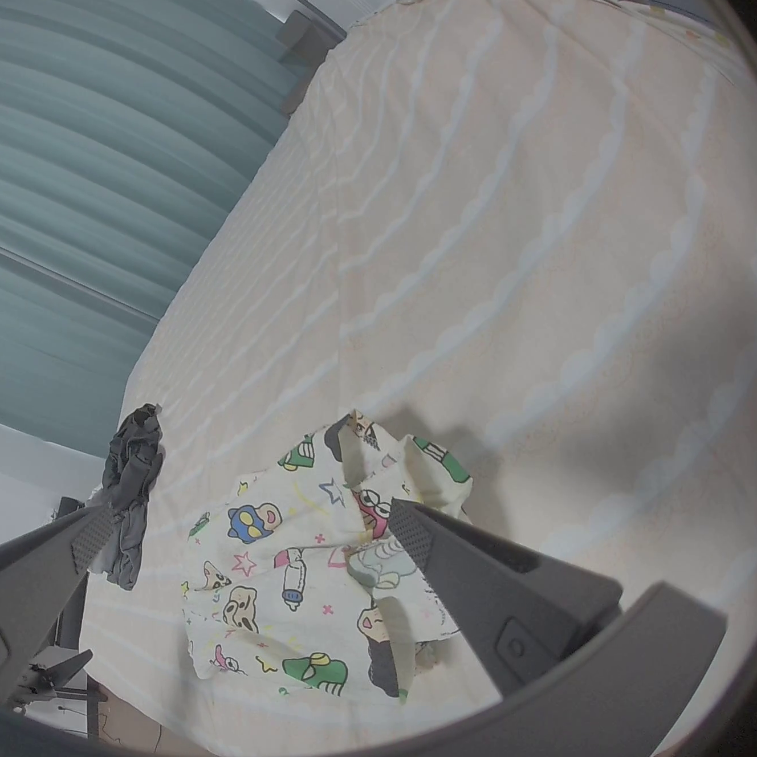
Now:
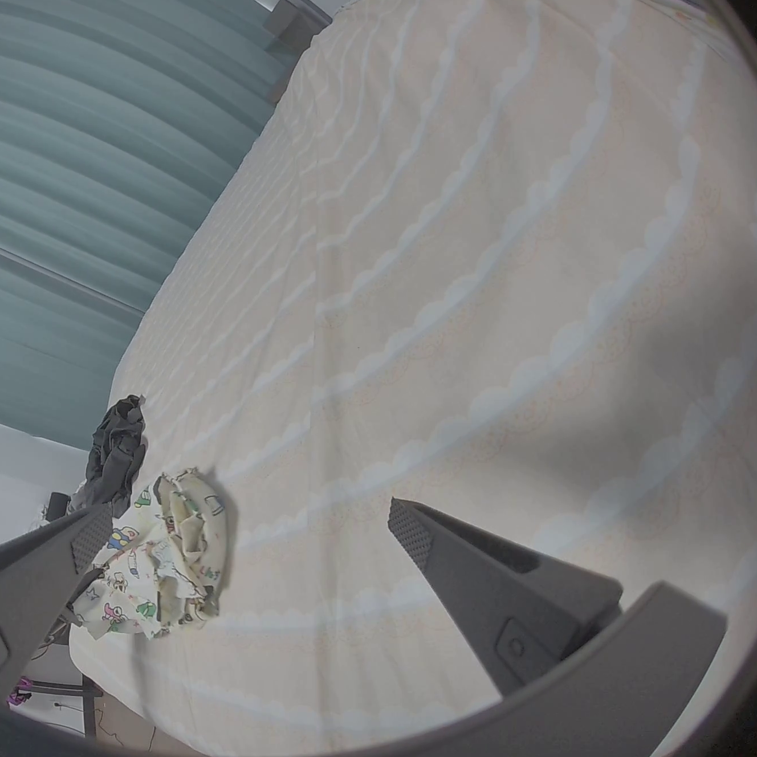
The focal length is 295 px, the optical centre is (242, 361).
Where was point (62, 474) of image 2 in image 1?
[75, 479]
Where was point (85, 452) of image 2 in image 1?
[100, 459]
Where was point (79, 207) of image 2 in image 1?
[94, 215]
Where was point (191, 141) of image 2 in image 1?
[204, 151]
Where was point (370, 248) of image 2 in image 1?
[392, 271]
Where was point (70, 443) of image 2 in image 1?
[83, 449]
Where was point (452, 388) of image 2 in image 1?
[470, 409]
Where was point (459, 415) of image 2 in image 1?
[476, 434]
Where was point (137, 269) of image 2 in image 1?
[149, 276]
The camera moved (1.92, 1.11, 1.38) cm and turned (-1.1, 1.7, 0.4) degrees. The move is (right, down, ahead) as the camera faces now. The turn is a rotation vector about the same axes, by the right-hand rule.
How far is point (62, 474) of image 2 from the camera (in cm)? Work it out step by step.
Same point in image 1: (75, 479)
Lens distortion: too large to triangulate
Depth by eye ≈ 224.3 cm
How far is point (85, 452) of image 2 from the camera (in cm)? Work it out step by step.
Same point in image 1: (100, 459)
Lens distortion: too large to triangulate
Depth by eye ≈ 248.1 cm
